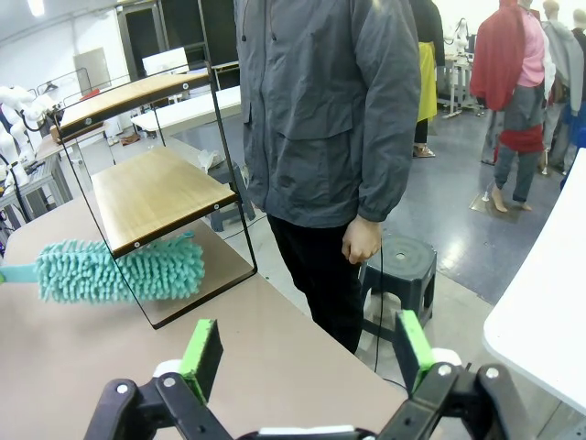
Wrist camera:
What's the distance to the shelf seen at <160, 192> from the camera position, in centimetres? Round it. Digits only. 54
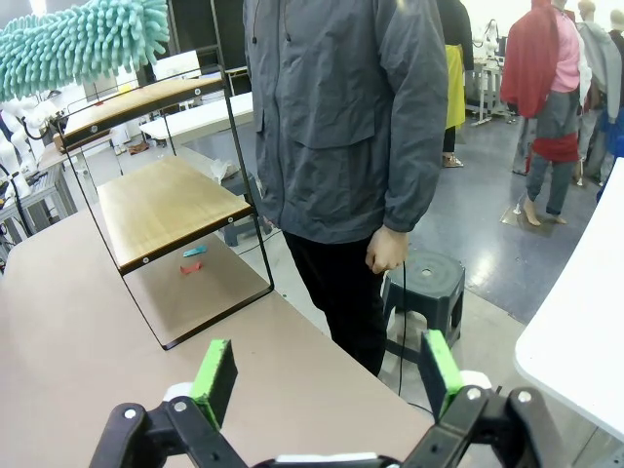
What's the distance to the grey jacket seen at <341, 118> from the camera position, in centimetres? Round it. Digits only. 59
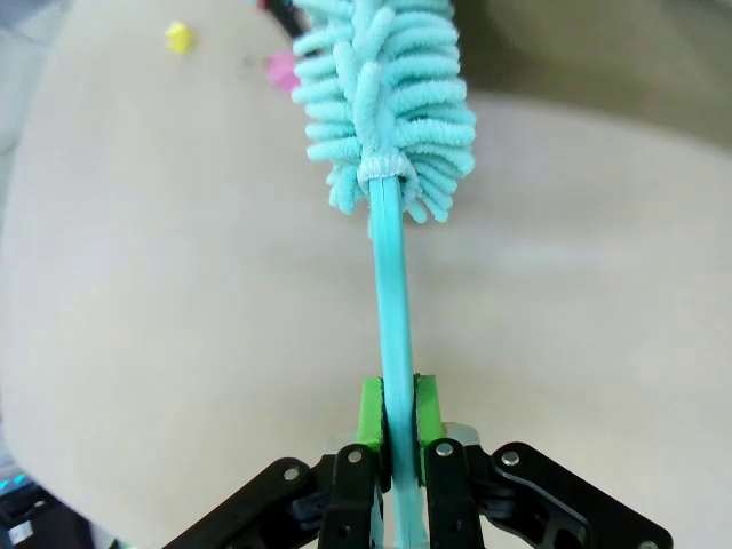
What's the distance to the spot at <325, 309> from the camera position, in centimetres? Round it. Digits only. 25
